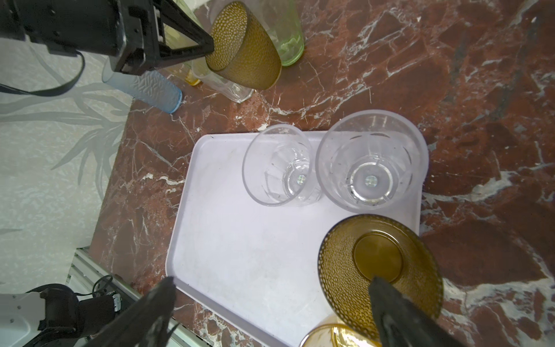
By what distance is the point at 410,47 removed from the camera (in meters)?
0.252

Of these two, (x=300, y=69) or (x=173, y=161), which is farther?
(x=173, y=161)

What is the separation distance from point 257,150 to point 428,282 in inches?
7.34

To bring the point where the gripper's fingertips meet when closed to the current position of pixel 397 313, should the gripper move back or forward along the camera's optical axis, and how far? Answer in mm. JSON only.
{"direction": "back", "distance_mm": 20}

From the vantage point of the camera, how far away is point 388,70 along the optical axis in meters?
0.260

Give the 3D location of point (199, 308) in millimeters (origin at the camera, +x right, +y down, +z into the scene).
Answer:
(-118, 210, 329)

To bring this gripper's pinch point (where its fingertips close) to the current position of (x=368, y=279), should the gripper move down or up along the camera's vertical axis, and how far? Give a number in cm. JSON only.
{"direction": "down", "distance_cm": 5.6}

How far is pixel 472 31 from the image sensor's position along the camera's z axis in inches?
8.79

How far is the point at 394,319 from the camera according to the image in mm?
76

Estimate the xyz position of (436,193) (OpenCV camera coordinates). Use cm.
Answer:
(17.8, 1.8, 20.8)

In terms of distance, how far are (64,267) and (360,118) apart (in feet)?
2.907

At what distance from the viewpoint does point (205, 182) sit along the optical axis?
385 mm

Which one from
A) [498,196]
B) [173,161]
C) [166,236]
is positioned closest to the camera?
[498,196]

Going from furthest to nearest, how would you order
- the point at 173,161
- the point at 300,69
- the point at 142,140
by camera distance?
the point at 142,140
the point at 173,161
the point at 300,69

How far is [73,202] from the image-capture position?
605 mm

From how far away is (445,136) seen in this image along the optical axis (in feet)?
0.703

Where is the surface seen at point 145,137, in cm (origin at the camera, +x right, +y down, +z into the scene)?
(-35.1, -9.9, 55.1)

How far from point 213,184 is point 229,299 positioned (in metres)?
0.182

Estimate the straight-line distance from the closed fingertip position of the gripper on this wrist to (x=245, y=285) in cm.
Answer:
22.6

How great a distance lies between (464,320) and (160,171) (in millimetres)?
551

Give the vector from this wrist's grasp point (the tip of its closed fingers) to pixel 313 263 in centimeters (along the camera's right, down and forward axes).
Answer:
(5.6, 5.6, 15.7)

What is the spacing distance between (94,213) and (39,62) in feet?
1.399

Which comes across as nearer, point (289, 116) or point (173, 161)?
point (289, 116)

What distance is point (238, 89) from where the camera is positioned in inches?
13.91

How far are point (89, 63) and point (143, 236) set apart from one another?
0.564m

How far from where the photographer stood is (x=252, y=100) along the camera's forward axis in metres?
0.374
